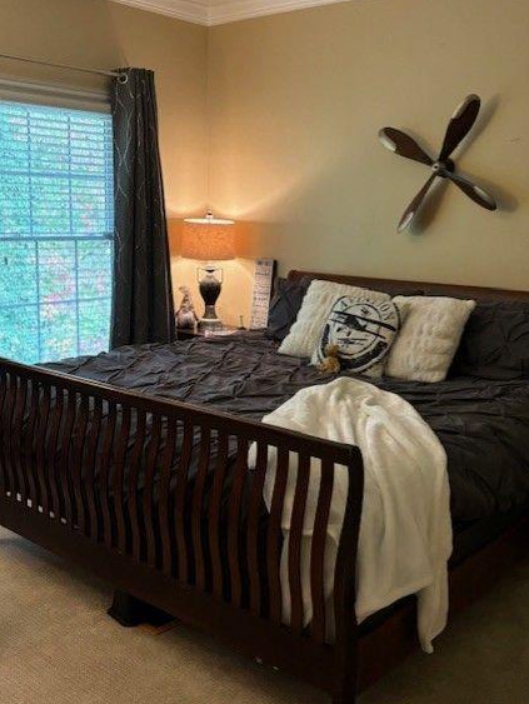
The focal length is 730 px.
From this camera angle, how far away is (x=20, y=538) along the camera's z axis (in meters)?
3.09

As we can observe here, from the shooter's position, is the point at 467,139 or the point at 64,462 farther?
the point at 467,139

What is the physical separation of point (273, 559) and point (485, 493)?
755mm

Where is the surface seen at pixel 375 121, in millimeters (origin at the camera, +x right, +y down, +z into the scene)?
(614, -1269, 4004)

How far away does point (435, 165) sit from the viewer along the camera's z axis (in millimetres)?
3703

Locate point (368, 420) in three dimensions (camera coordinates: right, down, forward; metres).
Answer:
(0.33, 0.22, 2.30)

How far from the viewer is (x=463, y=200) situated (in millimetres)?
3709

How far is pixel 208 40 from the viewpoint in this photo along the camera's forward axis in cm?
471

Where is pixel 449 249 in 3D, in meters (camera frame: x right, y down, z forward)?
(0.97, -0.54, 3.81)

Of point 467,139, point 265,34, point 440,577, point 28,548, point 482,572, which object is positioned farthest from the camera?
point 265,34

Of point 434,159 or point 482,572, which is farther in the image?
point 434,159

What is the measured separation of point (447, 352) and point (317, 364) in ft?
1.91

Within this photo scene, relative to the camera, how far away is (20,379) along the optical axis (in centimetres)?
263

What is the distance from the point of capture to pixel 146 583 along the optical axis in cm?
227

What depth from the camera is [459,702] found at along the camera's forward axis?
6.96 ft

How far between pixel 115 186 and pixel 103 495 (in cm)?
241

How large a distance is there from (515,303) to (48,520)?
7.38ft

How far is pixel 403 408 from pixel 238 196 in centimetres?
264

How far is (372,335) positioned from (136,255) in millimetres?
1639

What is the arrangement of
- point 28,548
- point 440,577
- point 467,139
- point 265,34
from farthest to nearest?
point 265,34, point 467,139, point 28,548, point 440,577

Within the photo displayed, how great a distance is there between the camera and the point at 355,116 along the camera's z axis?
408 cm

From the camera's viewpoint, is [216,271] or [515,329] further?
[216,271]

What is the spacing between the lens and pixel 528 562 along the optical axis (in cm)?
301
